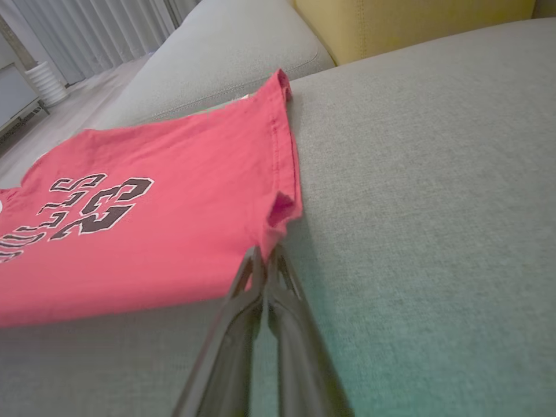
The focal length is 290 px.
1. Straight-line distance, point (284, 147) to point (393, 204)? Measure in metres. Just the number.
0.101
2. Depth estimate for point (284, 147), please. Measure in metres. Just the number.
0.245
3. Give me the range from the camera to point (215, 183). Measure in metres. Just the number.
0.236
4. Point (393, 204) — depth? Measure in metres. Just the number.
0.188
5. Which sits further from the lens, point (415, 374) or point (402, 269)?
point (402, 269)
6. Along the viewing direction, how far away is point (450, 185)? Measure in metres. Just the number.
0.187
